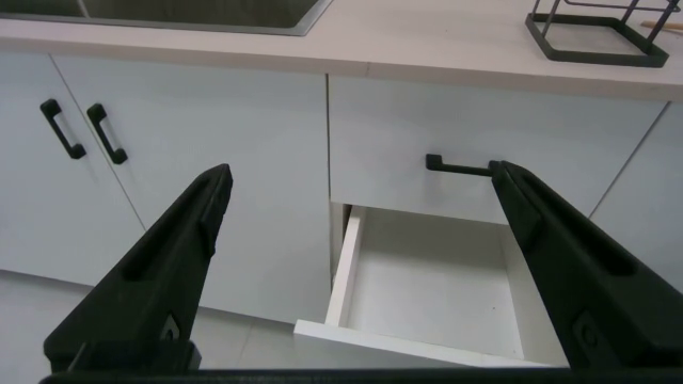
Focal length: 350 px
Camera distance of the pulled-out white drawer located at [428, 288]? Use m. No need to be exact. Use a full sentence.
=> The estimated depth of the pulled-out white drawer located at [428, 288] from the camera is 0.64 m.
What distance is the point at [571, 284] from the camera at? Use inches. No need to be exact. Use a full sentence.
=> The distance between the lens and the point at [571, 284] is 4 in.
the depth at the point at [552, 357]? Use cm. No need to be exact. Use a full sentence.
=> From the viewpoint of this photo, the point at [552, 357] is 48 cm away.
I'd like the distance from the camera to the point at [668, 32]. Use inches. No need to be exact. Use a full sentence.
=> In camera coordinates, the point at [668, 32] has a depth of 19 in.
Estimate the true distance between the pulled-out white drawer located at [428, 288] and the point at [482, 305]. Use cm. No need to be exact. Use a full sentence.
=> In the real scene, the pulled-out white drawer located at [428, 288] and the point at [482, 305] are separated by 10 cm, point to point.
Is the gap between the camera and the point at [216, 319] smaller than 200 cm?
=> Yes.
